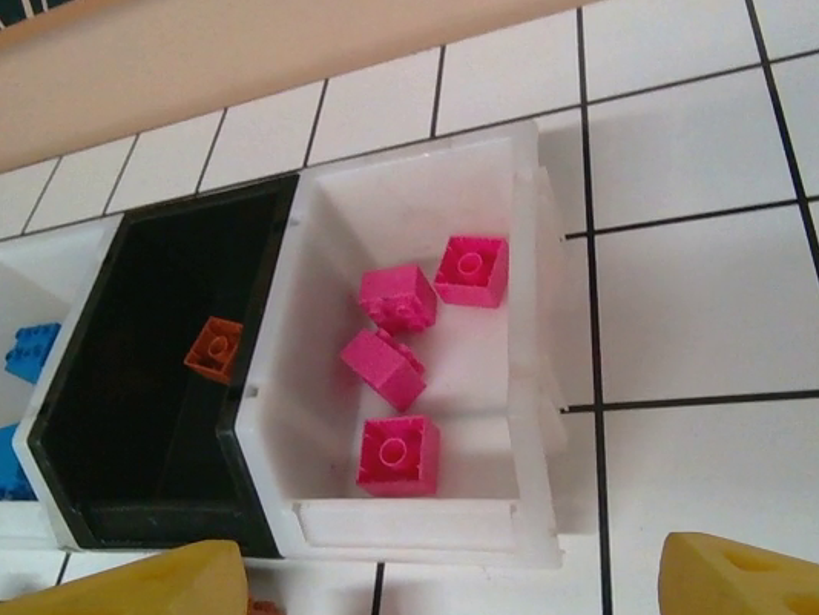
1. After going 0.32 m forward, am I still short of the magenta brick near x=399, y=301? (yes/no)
No
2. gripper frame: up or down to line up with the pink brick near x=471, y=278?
Go down.
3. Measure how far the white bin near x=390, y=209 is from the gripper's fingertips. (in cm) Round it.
Around 24 cm, I'd say.
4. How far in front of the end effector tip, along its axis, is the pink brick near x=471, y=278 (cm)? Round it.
22 cm along the approach axis.
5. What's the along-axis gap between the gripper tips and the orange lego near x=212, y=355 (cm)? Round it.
24 cm forward.
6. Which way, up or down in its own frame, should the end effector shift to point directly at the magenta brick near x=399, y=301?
Go down.
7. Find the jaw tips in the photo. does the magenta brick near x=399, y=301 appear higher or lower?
The magenta brick near x=399, y=301 is higher in the photo.
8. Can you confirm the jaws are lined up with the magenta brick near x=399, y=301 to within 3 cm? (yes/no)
No
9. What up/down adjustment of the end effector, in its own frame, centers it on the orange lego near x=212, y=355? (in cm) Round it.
Move 8 cm down.
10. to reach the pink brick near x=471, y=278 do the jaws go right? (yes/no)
Yes
